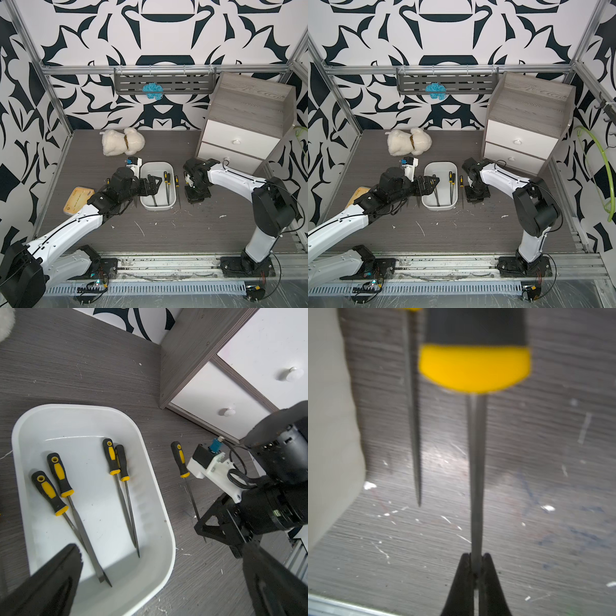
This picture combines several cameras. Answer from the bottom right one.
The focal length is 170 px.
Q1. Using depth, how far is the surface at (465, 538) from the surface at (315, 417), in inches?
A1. 4.8 inches

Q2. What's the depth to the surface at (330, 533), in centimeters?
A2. 18.1 centimeters

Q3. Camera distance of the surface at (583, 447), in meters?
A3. 0.092 meters

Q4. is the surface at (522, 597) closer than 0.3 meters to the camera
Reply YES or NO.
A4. YES

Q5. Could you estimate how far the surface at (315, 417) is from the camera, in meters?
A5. 0.083 meters

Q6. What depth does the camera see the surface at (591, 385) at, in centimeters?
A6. 7.9 centimeters

